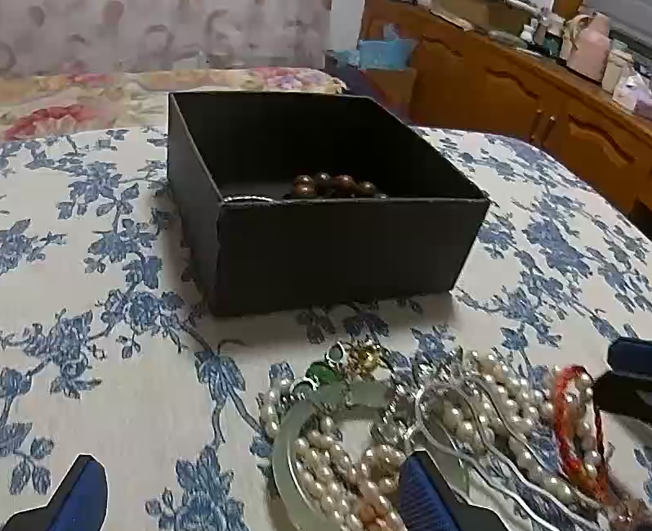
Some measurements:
### depth from camera for point column 312, row 331
Approx. 9 inches.

### Point column 341, row 92 vs point column 268, row 11, which is nearer the lens?
Point column 341, row 92.

### Estimate the distance that separates point column 268, row 11 and point column 312, row 331.
Approx. 83 inches.

### How much deeper does point column 627, row 277 sit in the image than point column 273, row 265?
Approx. 5 inches.

### Please estimate how far point column 627, row 277 lies from point column 598, row 488.
Approx. 8 inches.

### What's the distance from my viewpoint to point column 598, row 488?
Approx. 7 inches.

